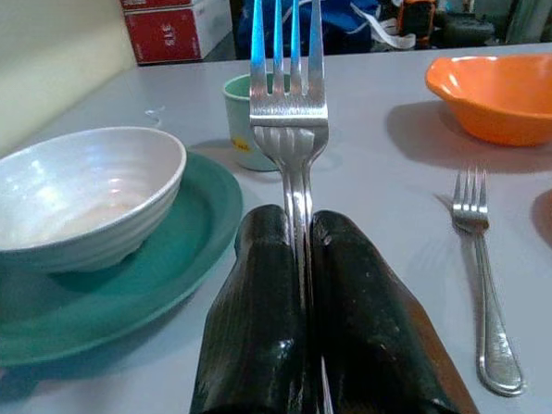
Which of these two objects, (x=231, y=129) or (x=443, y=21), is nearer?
(x=231, y=129)

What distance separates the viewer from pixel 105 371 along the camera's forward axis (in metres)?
0.21

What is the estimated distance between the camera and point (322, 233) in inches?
3.27

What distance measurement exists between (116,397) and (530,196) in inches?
13.08

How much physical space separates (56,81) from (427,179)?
0.56 m

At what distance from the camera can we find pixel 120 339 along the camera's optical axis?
0.721 feet

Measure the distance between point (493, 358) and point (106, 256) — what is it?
222 millimetres

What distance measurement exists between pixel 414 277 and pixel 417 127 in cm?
23.7

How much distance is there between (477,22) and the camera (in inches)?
30.36

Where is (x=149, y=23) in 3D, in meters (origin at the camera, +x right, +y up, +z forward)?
(-0.270, 0.391, 0.783)

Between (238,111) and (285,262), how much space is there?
0.28 meters

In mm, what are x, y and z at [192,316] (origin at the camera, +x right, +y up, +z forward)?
(-51, -67, 230)

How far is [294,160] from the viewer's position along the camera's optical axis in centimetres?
11.4

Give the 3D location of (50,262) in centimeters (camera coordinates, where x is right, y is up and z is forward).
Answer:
(-12.0, -3.0, 19.7)

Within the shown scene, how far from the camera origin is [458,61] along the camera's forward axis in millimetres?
442

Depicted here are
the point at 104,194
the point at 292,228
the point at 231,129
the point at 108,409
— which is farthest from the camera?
the point at 231,129

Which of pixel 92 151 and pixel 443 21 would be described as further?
pixel 443 21

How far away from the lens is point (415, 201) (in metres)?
0.32

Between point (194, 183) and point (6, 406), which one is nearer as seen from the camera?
point (6, 406)

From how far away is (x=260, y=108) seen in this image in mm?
120

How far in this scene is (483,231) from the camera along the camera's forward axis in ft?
0.92

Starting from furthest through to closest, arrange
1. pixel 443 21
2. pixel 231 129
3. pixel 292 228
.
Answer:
pixel 443 21 > pixel 231 129 > pixel 292 228

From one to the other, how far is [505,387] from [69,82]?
687 mm
